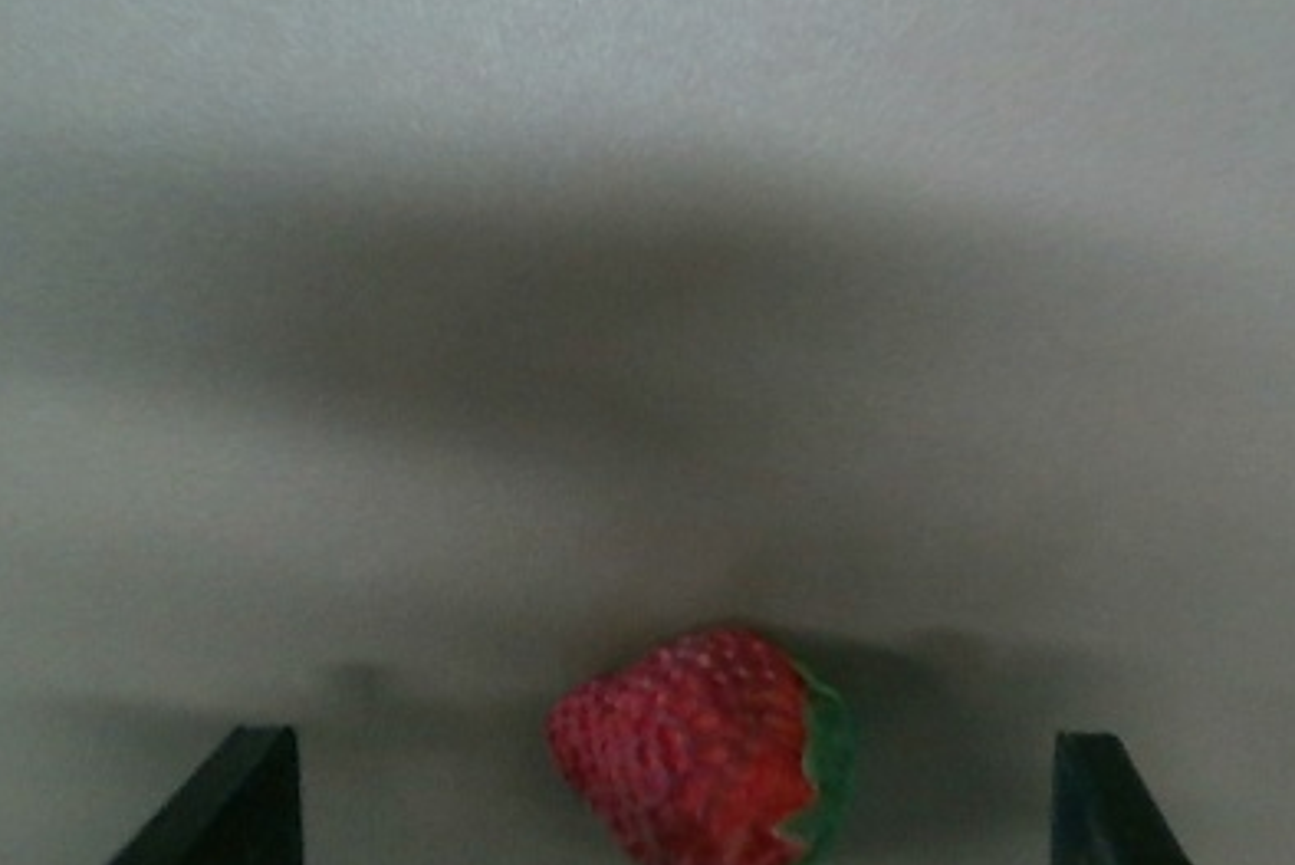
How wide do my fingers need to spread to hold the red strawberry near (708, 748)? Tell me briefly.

The red strawberry near (708, 748) is approximately 1.2 inches in width.

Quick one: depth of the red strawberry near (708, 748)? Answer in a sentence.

The distance from the camera to the red strawberry near (708, 748) comes out to 5.8 inches.

